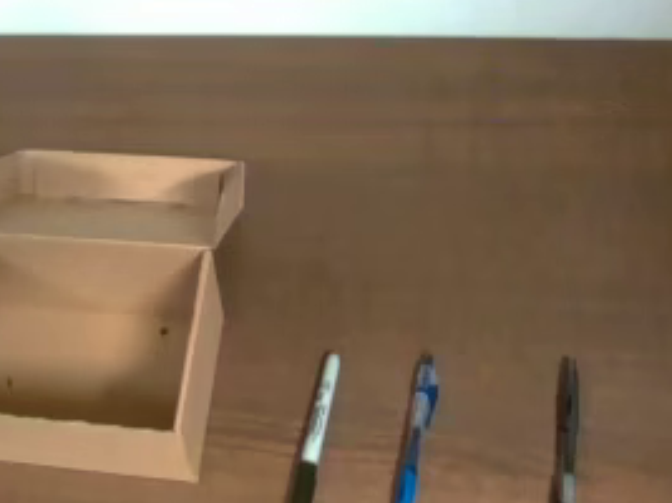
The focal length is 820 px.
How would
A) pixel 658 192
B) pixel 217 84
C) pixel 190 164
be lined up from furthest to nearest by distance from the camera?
pixel 217 84
pixel 658 192
pixel 190 164

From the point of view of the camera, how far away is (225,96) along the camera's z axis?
0.761m

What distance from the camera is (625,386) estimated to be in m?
0.620

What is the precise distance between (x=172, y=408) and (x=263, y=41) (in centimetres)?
38.5

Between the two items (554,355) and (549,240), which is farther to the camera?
(549,240)

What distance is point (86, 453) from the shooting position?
1.736 ft

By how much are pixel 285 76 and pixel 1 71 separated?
0.280 meters

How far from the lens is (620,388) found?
2.028 ft

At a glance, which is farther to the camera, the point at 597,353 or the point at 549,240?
the point at 549,240

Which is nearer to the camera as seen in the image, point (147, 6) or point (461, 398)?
point (461, 398)

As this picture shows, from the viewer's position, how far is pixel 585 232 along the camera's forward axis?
69.1 centimetres

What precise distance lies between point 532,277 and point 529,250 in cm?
2.6

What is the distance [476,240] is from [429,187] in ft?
0.208

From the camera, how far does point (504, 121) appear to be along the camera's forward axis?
752 millimetres

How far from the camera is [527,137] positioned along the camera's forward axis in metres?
0.744

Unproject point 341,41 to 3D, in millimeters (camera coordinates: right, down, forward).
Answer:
(2, -202, 802)

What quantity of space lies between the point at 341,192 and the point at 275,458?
0.240 m

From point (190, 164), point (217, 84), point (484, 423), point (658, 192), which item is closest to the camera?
point (484, 423)

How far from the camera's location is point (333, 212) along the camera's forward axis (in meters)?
0.694

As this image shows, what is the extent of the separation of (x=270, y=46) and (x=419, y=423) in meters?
0.400

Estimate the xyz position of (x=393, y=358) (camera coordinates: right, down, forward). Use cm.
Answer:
(4.1, 8.1, 62.3)

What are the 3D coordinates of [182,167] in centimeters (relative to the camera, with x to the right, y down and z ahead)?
(-12.6, -6.9, 65.9)

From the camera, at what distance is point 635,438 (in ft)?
1.959
